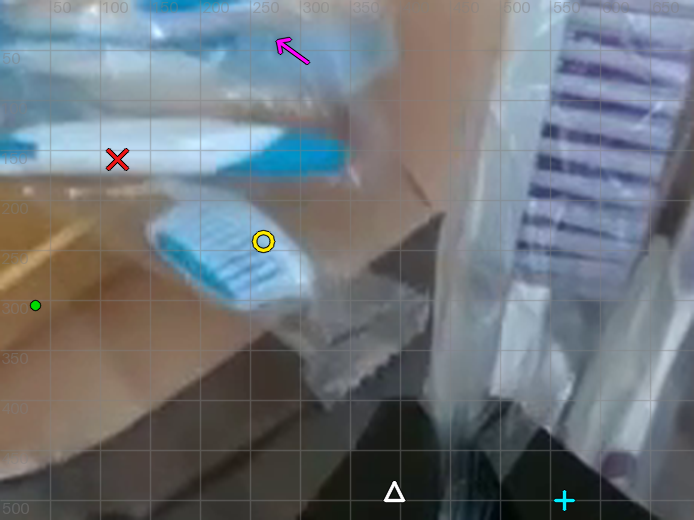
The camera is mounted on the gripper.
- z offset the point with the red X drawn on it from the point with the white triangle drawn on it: 0.100 meters
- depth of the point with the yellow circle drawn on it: 0.168 meters
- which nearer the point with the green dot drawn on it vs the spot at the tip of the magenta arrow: the spot at the tip of the magenta arrow
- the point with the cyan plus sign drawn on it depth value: 0.078 meters
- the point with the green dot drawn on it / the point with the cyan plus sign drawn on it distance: 0.164 meters
